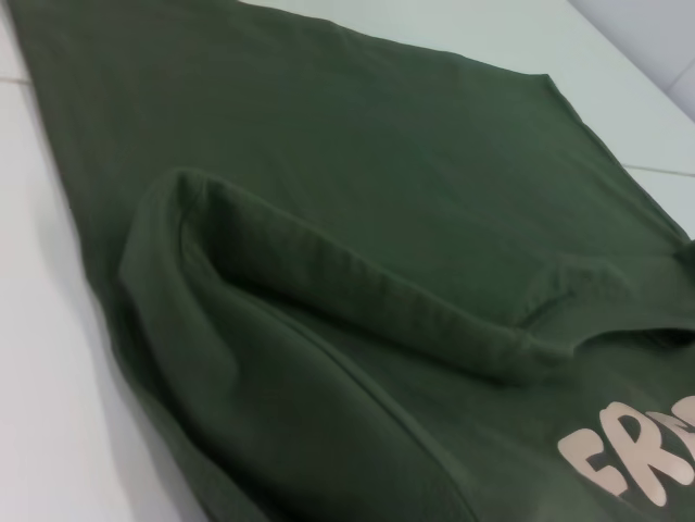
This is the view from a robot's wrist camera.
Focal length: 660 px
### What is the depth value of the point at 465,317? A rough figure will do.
Roughly 30 cm from the viewpoint.

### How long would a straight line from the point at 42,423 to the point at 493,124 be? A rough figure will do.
Around 42 cm.

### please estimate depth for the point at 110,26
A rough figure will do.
35 cm from the camera.

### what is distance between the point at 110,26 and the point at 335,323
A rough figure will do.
roughly 20 cm

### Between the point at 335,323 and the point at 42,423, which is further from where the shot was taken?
The point at 335,323 is the farther one.

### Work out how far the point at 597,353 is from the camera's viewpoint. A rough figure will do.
Around 37 cm.

